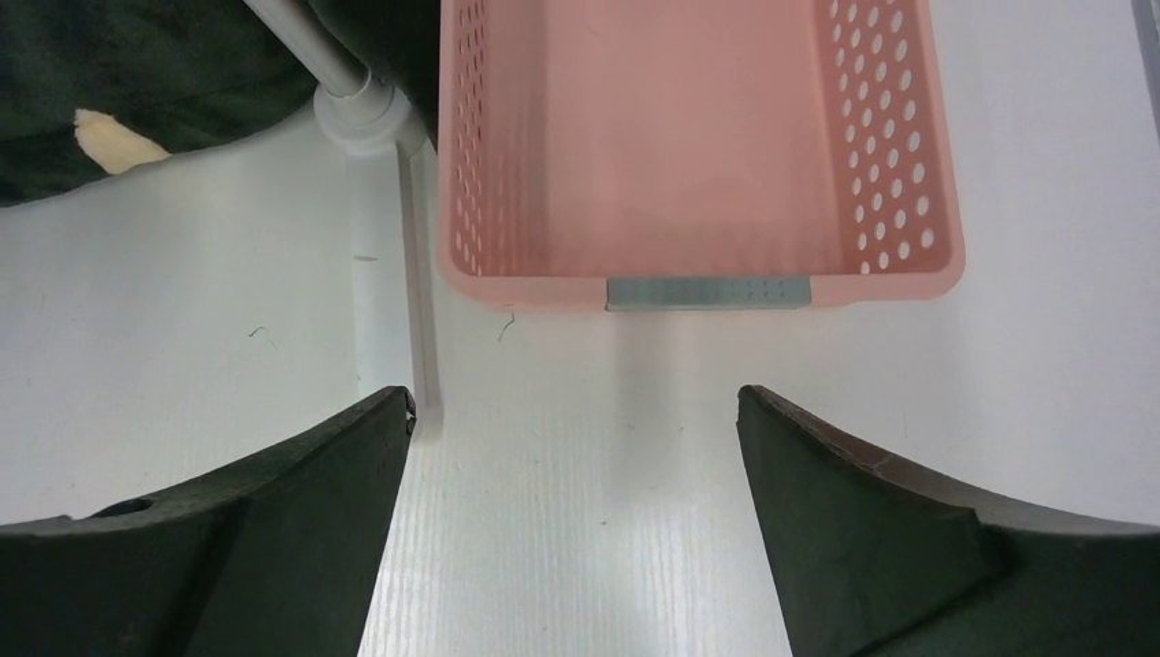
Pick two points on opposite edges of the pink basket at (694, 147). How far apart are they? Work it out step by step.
Actual size: about 20.8 cm
Edge pixels: (439, 154), (950, 154)
Size in the image = 950 - 439 = 511 px
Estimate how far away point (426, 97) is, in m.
0.264
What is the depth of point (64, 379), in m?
0.314
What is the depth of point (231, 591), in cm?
7.3
